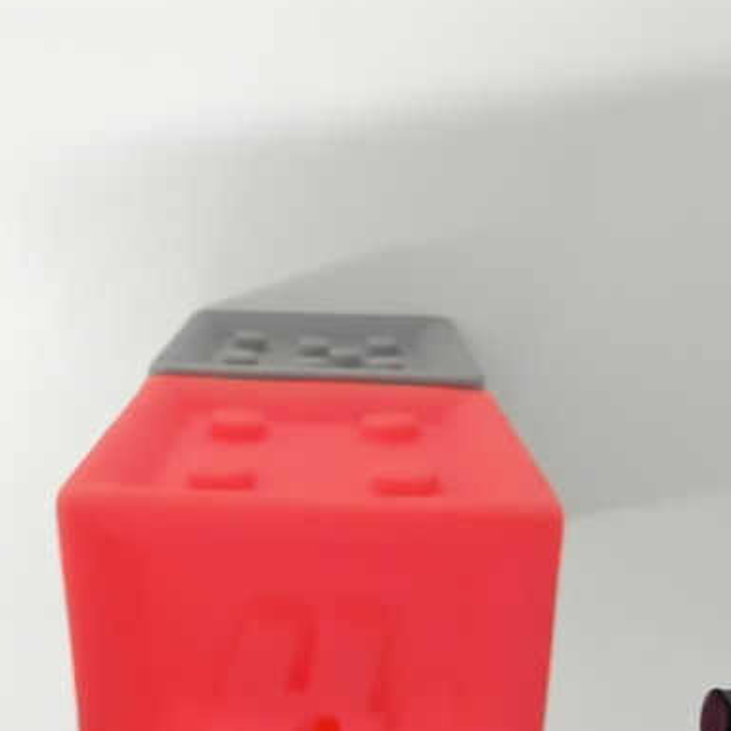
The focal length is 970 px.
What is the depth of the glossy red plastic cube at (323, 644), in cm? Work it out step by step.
Real size ~ 5.3 cm
Endpoints: (73, 641), (550, 647)
Size in pixels = sqrt((550 - 73)**2 + (647 - 641)**2) = 477 px
Depth = focal length * real size / size in pixels = 970 * 5.3 / 477 = 10.8 cm
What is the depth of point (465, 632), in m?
0.108
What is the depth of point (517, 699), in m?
0.110
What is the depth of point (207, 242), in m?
0.199
